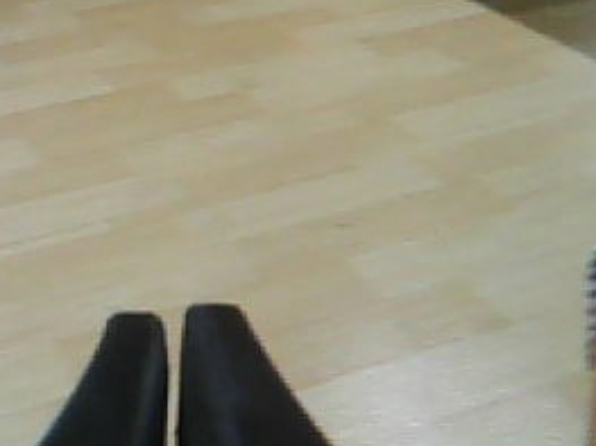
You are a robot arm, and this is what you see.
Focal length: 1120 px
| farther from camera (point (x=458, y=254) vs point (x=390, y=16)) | point (x=390, y=16) |
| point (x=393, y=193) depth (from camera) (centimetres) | 205 |
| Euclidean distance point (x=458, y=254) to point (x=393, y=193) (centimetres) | 21 |
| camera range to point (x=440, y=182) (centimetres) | 209 |
